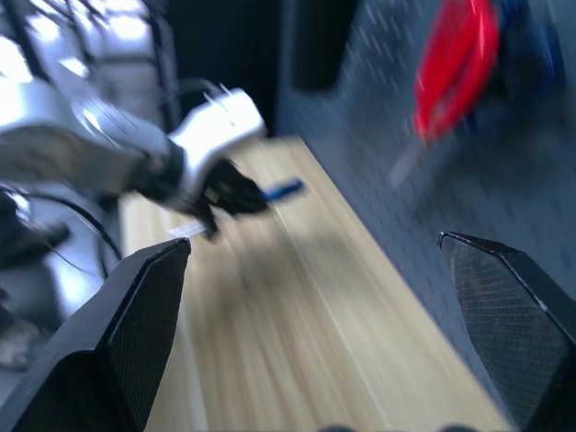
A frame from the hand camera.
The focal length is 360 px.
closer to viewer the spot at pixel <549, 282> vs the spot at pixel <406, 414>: The spot at pixel <549, 282>.
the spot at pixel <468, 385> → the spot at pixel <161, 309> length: 32cm.
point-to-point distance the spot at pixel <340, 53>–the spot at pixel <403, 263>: 22cm.
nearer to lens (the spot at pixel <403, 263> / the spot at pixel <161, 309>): The spot at pixel <161, 309>.
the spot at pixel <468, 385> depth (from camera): 31cm.
